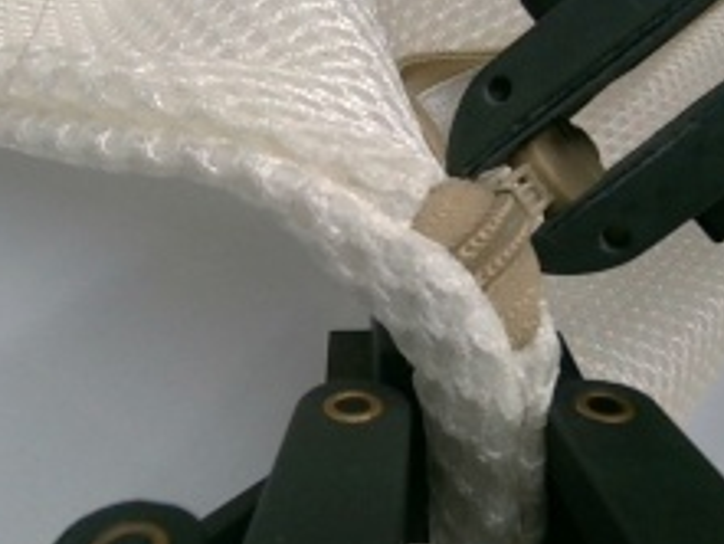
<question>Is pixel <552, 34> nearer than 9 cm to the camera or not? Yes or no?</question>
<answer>yes</answer>
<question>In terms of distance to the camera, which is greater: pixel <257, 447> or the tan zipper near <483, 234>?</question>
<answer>pixel <257, 447></answer>
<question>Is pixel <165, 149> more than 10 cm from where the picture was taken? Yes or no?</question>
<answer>no</answer>
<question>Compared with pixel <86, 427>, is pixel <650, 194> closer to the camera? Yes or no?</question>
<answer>yes</answer>
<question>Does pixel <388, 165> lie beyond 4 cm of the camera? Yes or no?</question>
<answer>yes</answer>
